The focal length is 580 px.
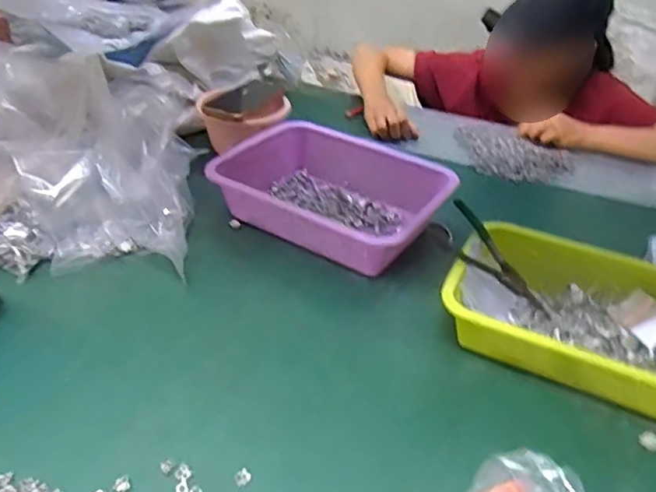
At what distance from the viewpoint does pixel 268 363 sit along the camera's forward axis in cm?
64.4

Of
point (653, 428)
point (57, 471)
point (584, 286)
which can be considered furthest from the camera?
point (584, 286)

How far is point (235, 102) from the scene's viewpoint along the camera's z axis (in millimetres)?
1098

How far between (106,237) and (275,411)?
0.333 metres

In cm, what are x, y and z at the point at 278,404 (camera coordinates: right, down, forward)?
(-5.1, 16.4, 59.6)

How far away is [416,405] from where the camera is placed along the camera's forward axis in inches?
23.38

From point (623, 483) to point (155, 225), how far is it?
55.2 cm

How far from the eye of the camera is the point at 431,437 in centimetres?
56.2

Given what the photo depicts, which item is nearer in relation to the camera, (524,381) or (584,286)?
(524,381)

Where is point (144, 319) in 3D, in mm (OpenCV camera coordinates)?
(-209, 84, 659)

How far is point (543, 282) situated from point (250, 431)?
1.261 feet

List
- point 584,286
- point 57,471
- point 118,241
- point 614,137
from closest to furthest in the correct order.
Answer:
point 57,471 → point 584,286 → point 118,241 → point 614,137

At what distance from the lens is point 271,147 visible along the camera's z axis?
876mm

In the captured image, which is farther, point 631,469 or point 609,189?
point 609,189

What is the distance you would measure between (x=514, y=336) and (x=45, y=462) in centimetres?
45.6

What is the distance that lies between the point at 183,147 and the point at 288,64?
1458 millimetres

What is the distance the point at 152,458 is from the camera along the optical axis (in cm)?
51.4

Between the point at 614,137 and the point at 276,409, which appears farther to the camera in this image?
the point at 614,137

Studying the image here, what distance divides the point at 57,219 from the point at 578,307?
0.641 meters

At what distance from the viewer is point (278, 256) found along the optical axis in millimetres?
776

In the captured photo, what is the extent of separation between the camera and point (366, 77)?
1.153 m

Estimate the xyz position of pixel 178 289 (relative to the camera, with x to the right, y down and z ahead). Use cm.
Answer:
(-18.1, 5.3, 70.0)

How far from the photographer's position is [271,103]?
0.940 metres
